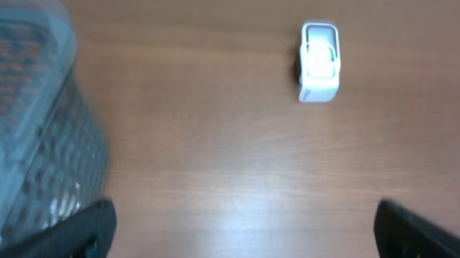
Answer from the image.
State the distance between the gripper fingertips and the grey basket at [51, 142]. Report lengths in mm. Answer in a sentence. The gap is 261 mm.
